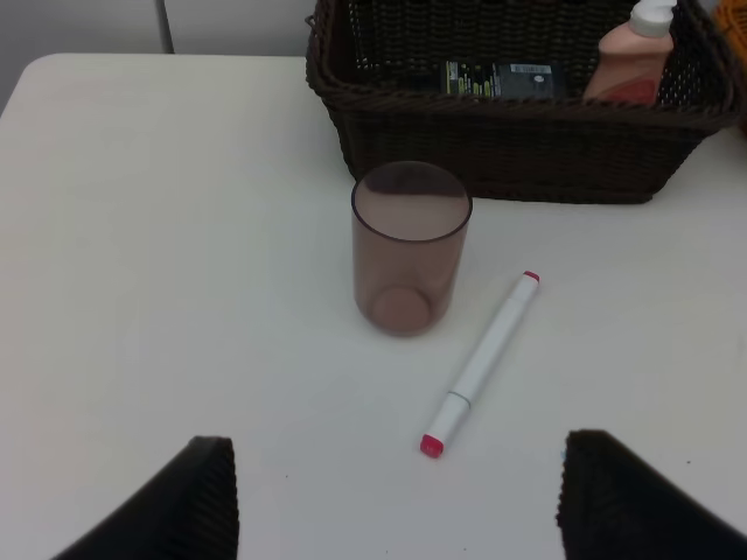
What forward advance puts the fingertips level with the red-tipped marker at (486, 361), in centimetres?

around 27.9 centimetres

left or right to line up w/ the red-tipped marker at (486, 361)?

right

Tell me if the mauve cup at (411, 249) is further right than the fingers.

yes

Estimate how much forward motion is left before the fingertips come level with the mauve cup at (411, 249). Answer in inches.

around 10.2 inches

